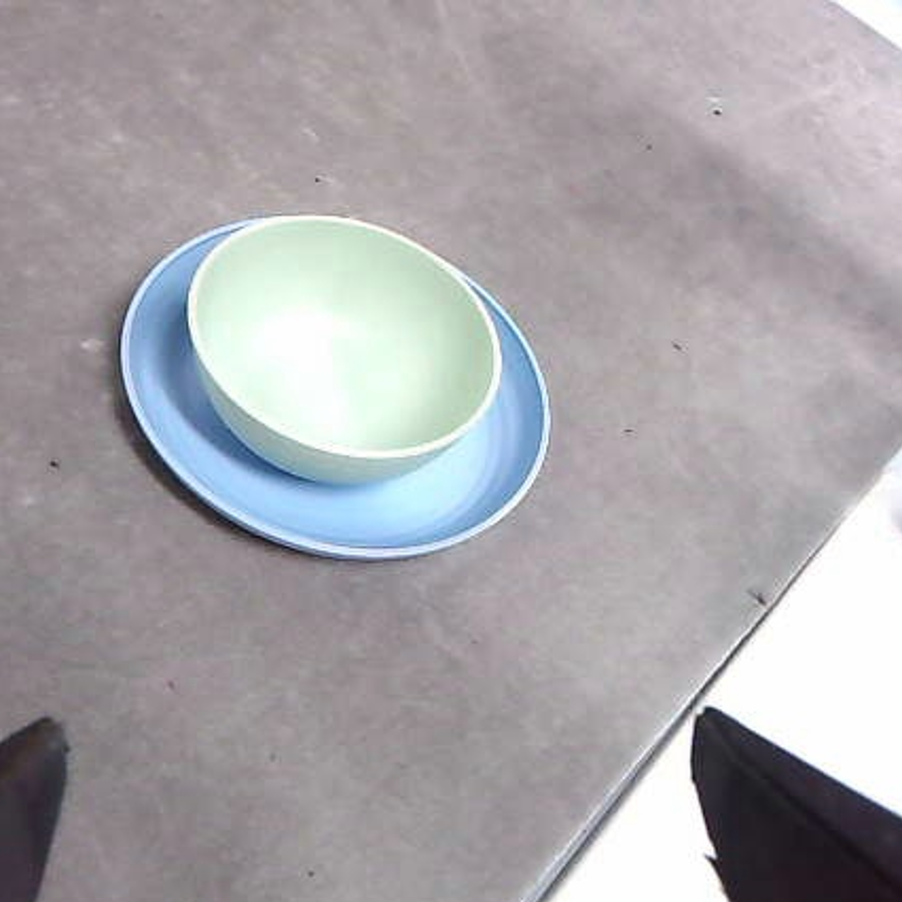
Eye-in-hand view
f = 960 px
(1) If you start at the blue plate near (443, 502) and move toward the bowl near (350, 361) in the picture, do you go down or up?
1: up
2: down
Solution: 1
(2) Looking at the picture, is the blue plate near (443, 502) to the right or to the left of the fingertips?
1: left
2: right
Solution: 2
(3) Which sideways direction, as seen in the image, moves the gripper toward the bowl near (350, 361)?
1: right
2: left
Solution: 2
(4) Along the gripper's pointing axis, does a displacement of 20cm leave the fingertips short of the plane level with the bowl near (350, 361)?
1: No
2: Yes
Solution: 2
